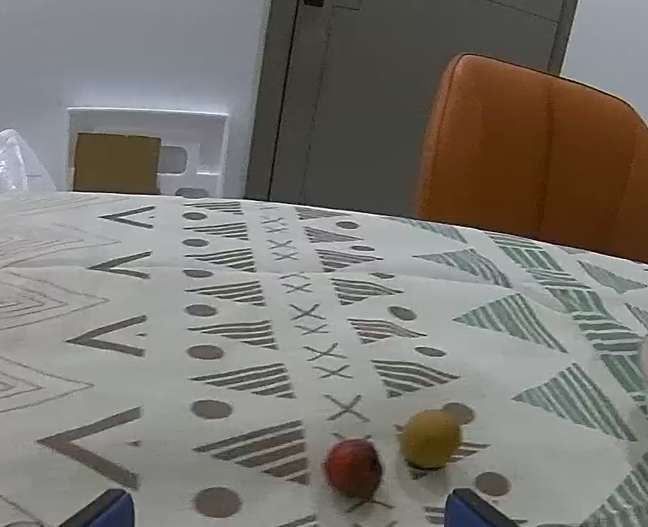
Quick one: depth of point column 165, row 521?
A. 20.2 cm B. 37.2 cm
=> A
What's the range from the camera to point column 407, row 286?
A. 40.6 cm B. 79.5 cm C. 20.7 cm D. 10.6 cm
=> A
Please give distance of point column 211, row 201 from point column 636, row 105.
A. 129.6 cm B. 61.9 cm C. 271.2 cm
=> A
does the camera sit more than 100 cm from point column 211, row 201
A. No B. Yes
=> A
